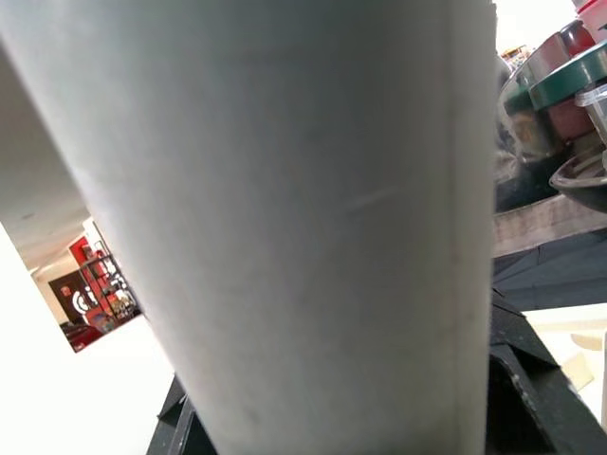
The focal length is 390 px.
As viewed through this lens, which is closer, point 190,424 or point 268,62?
point 268,62

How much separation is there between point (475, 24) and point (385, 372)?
54mm

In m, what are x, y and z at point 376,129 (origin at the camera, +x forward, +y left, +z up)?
(0.052, -0.010, 0.013)

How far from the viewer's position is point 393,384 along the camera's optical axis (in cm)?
6.5

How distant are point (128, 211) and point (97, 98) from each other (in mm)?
17

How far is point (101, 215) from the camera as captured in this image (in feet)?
0.214

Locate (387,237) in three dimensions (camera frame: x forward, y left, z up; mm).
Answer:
(56, -12, -2)

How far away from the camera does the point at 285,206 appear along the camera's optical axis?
5.3cm

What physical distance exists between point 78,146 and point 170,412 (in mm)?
52

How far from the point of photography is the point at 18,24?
0.057 meters

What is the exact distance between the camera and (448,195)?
0.187 feet

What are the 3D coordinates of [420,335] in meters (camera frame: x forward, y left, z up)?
(0.063, -0.019, -0.018)

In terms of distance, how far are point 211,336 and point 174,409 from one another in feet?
0.077

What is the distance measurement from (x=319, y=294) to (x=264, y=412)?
0.027 m

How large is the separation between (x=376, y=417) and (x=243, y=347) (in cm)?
2.7

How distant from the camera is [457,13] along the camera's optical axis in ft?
0.169

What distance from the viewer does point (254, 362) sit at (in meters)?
0.063

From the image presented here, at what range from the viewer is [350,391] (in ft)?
0.211

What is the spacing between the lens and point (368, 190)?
5.4 cm
